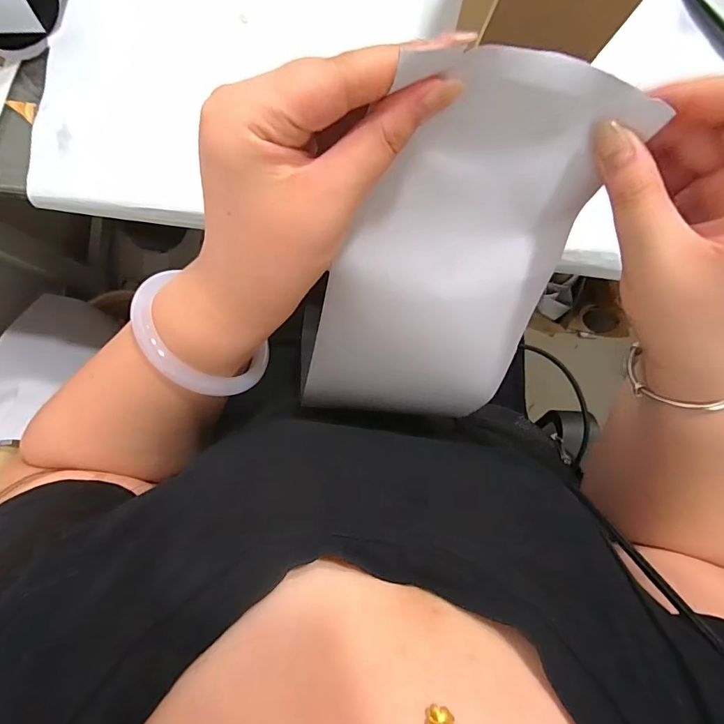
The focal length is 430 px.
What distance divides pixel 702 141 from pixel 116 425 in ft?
1.10

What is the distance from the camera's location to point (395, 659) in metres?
0.18

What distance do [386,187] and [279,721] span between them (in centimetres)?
22.3

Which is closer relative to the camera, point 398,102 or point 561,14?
point 398,102

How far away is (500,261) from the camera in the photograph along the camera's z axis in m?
0.23

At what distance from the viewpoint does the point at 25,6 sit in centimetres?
37.5

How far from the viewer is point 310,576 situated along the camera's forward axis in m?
0.20

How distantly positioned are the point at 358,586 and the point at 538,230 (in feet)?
0.67

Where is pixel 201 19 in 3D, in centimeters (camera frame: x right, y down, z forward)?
(-16.4, -35.2, 43.6)

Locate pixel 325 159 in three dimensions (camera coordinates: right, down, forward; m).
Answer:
(-0.015, -0.081, 0.170)

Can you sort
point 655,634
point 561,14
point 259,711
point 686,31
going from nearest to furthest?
point 259,711
point 655,634
point 561,14
point 686,31

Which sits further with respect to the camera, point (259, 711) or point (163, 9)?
point (163, 9)

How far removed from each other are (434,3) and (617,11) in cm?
29.5

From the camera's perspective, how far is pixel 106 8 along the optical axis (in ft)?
1.40

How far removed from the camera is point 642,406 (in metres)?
0.27

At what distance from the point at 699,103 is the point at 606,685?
0.24 meters

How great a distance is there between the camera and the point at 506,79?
6.76 inches

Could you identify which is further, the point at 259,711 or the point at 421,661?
the point at 421,661

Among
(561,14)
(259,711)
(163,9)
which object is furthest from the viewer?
(163,9)

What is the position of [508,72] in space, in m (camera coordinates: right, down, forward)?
(0.059, -0.116, 0.170)

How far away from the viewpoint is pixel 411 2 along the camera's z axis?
0.46m

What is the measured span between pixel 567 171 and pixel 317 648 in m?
0.24

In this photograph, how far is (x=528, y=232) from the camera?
22.8cm
